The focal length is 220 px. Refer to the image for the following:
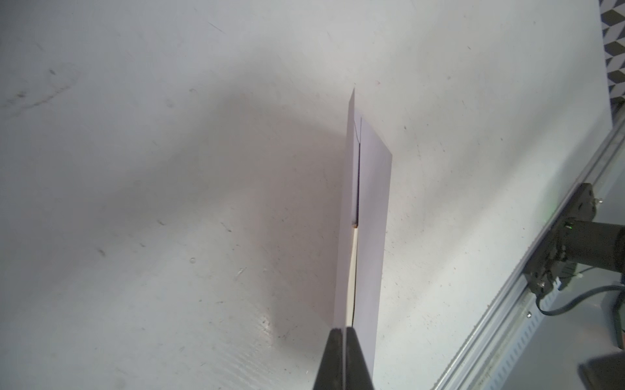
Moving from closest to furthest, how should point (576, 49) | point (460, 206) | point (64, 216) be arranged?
point (64, 216) < point (460, 206) < point (576, 49)

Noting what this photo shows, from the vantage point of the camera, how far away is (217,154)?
14.9 centimetres

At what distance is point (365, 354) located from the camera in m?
0.202

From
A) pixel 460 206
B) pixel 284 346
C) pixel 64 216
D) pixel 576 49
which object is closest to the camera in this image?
pixel 64 216

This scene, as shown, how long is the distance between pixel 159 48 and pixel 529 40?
0.392m

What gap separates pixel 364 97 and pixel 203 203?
0.149 m

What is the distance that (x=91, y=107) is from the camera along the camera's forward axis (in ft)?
0.404

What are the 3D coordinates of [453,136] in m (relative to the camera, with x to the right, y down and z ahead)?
(0.143, -0.063, 0.232)

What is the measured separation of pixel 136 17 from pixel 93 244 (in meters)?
0.127

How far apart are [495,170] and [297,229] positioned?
25.8 cm

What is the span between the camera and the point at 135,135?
13.2cm

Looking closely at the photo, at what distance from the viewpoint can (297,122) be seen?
0.547 feet

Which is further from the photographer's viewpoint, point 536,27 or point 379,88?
point 536,27

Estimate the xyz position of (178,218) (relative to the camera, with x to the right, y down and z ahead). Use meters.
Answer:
(-0.093, 0.013, 0.144)

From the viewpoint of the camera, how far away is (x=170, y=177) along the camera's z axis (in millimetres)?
140

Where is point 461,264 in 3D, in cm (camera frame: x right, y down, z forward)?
(17.2, 7.4, 26.5)

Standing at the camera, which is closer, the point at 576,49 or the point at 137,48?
the point at 137,48

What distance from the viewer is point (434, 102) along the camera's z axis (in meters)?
0.218

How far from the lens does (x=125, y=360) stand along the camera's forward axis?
13.9 cm

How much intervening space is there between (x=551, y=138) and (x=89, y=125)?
496 mm

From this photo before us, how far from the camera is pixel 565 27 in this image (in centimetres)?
29.5

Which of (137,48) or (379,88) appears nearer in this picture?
(137,48)

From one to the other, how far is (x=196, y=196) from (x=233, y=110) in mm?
61
